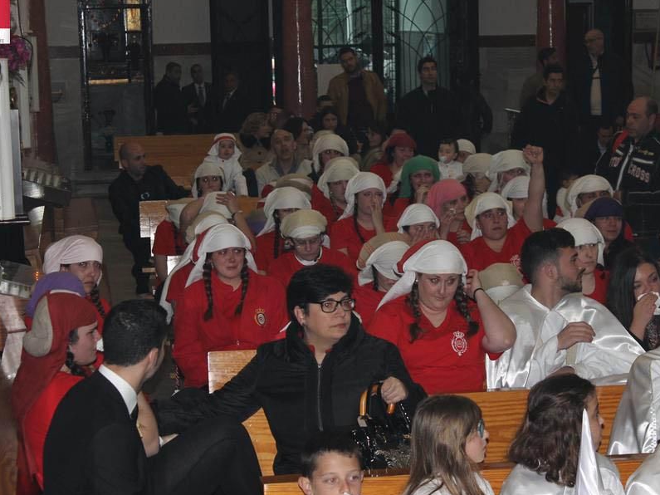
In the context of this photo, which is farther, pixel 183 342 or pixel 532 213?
pixel 532 213

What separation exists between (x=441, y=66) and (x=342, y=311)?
14455 mm

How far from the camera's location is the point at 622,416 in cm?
531

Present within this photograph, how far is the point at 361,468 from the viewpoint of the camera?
428 cm

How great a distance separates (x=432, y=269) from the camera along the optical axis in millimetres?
5856

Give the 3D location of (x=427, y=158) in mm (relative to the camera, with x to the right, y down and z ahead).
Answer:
(773, -710, 9771)

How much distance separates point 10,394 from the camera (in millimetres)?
5822

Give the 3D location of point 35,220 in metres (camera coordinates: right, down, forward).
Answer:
(-2.53, -0.23, 10.59)

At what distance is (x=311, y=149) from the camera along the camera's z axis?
12386mm

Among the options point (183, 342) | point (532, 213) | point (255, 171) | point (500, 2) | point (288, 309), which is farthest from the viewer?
point (500, 2)

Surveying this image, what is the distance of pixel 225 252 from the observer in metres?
6.93

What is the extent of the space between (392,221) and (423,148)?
4.12m

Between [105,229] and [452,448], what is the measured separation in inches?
471

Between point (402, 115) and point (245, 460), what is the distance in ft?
29.0

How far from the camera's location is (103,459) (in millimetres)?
3937

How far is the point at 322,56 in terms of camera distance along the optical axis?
19.4 m

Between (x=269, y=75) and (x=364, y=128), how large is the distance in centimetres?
468

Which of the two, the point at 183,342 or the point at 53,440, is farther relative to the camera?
the point at 183,342

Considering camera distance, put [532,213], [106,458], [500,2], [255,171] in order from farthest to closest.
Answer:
[500,2]
[255,171]
[532,213]
[106,458]

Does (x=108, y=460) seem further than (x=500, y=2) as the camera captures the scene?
No

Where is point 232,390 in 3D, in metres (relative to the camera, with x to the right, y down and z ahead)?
(-0.41, 0.61, 5.23)

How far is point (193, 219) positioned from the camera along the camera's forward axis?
880cm

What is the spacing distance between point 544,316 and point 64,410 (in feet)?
9.49
